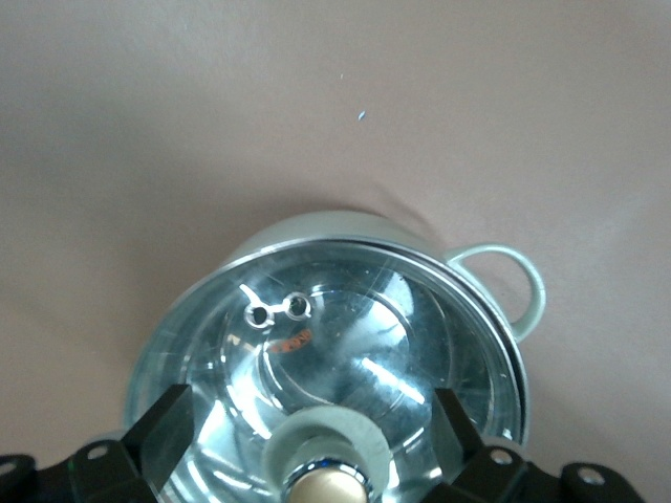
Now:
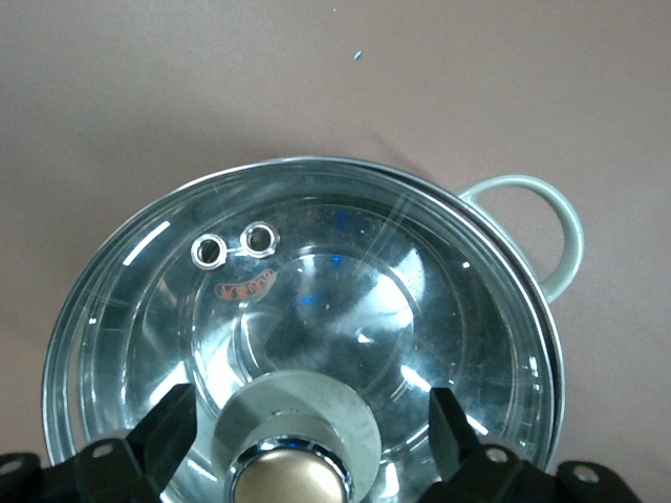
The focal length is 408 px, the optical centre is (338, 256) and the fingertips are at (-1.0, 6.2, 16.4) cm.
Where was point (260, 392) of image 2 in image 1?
[302, 423]
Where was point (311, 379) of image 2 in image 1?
[338, 412]
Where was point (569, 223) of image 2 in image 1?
[536, 283]
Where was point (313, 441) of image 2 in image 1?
[342, 460]
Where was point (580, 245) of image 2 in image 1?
[543, 298]
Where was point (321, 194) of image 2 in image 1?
[335, 256]
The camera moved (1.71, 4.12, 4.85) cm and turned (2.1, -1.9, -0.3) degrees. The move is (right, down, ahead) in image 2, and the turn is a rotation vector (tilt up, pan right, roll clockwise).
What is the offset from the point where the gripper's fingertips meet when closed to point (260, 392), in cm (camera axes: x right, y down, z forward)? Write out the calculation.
In image 1: (302, 423)
Lens distortion: small
Corrected for the turn = (302, 423) rotated by (-2.1, 1.9, 0.3) degrees = (314, 440)
Disparity in x = 314 − 260 = 54 px
Pixels from centre = 314 − 338 = -24 px
Depth = (focal length × move right − pixels from centre × move ahead) / disparity = (408 × 1.71 − (-24) × 4.85) / 54 = (697.68 − (-116.4)) / 54 = 814.08 / 54 = 15.1 cm
Right of the camera = (x − centre x) × depth / focal length = (260 − 338) × 15.1 / 408 = -2.9 cm
Down from the camera = (y − centre y) × depth / focal length = (392 − 256) × 15.1 / 408 = 5.0 cm
Offset = (right, down, depth) − fingertips = (-2.9, 5.0, 15.1) − (-1.0, 6.2, 16.4) = (-1.9, -1.2, -1.3) cm
Would closing now pinch that exact spot? maybe
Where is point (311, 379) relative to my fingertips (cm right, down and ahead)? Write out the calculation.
In image 1: (338, 412)
Lens distortion: small
Corrected for the turn = (338, 412) rotated by (-2.1, 1.9, 0.3) degrees = (351, 430)
Disparity in y = 430 − 379 = 51 px
Pixels from centre = 430 − 256 = 174 px
Depth = (focal length × move down − pixels from centre × move ahead) / disparity = (408 × 4.12 − 174 × 4.85) / 51 = (1680.96 − 843.9) / 51 = 837.06 / 51 = 16.4 cm
Right of the camera = (x − centre x) × depth / focal length = (311 − 338) × 16.4 / 408 = -1.1 cm
Down from the camera = (y − centre y) × depth / focal length = (379 − 256) × 16.4 / 408 = 4.9 cm
Offset = (right, down, depth) − fingertips = (-1.1, 4.9, 16.4) − (-1.0, 6.2, 16.4) = (-0.1, -1.3, 0.0) cm
Would closing now pinch that exact spot? maybe
